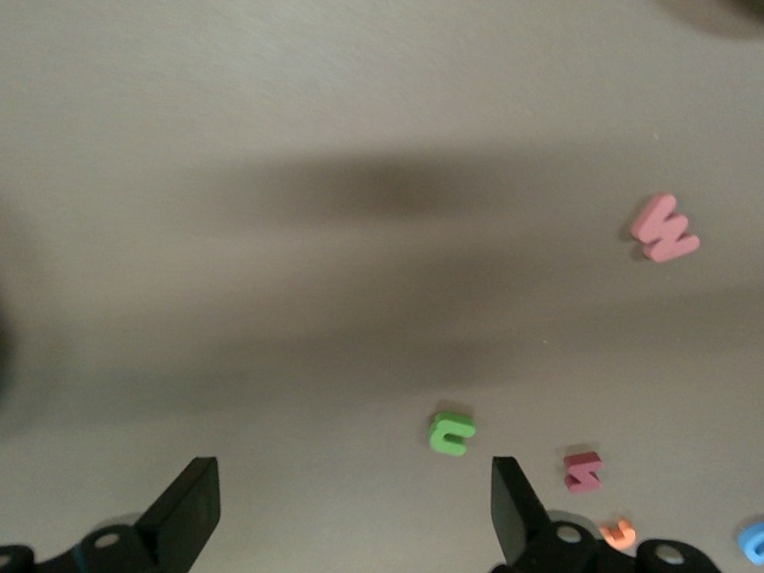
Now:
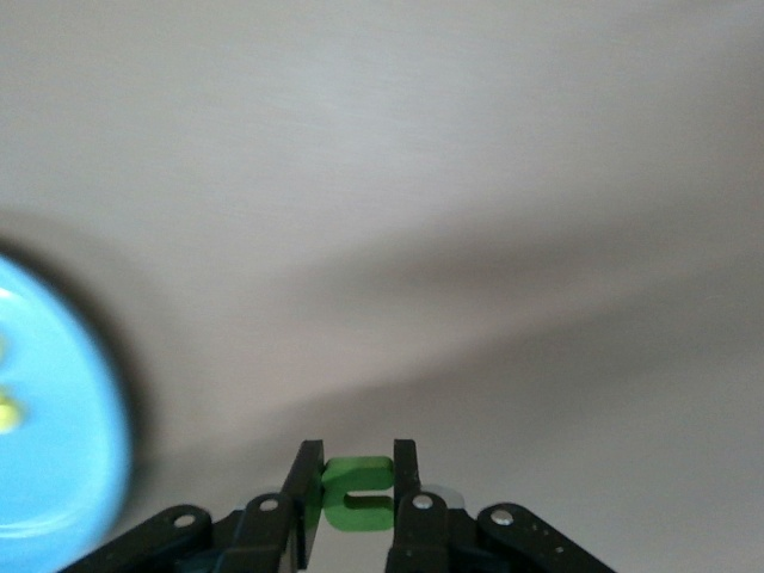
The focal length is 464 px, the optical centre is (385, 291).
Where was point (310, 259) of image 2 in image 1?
[208, 238]
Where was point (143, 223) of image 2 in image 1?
[26, 160]
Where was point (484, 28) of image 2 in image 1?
[419, 66]
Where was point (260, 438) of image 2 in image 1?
[130, 389]
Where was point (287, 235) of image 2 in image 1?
[188, 210]
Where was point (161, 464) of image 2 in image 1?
[18, 398]
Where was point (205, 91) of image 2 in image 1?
[120, 39]
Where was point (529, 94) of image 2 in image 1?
[444, 140]
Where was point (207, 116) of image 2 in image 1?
[118, 66]
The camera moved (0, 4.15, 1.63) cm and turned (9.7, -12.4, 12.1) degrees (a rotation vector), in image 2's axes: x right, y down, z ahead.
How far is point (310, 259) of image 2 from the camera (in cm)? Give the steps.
Match in image 1: (208, 238)
Lens distortion: small
Without the rotation = (208, 238) rotated by (-9.7, 12.4, -12.1) degrees = (317, 343)
Disparity in y = 343 − 259 = 84 px
Pixels from centre = 343 − 291 = 52 px
Depth = (focal length × move down − pixels from centre × move ahead) / disparity = (464 × 4.15 − 52 × 1.63) / 84 = (1925.6 − 84.76) / 84 = 1840.84 / 84 = 21.9 cm
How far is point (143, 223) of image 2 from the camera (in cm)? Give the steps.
Match in image 1: (26, 160)
Lens distortion: small
Without the rotation = (26, 160) rotated by (-9.7, 12.4, -12.1) degrees = (161, 309)
Disparity in y = 309 − 223 = 86 px
Pixels from centre = 309 − 291 = 18 px
Depth = (focal length × move down − pixels from centre × move ahead) / disparity = (464 × 4.15 − 18 × 1.63) / 86 = (1925.6 − 29.34) / 86 = 1896.26 / 86 = 22.0 cm
